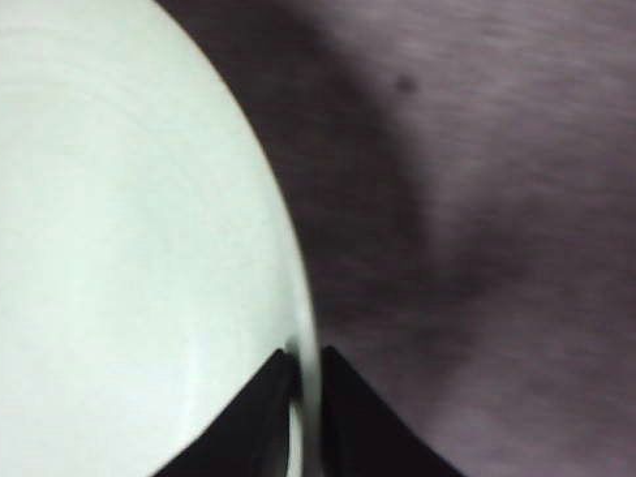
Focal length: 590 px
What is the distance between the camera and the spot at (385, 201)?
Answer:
13.2 centimetres
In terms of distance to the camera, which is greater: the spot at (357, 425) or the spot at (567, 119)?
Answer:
the spot at (567, 119)
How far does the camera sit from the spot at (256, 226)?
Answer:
12.6 centimetres
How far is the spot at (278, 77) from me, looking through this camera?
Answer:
13.8 centimetres
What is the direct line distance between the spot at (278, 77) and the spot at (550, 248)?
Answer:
7.2 centimetres
